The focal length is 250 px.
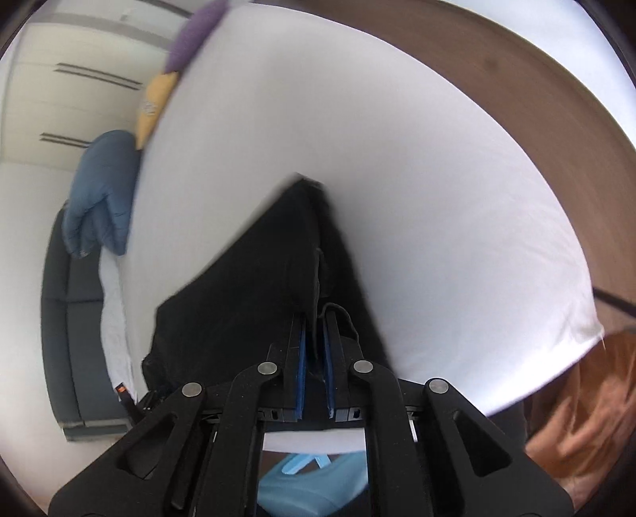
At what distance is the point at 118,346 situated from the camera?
3.865ft

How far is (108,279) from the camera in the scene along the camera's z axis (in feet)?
4.790

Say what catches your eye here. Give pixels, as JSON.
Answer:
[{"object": "bed", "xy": [437, 191]}]

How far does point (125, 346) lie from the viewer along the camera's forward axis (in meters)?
1.161
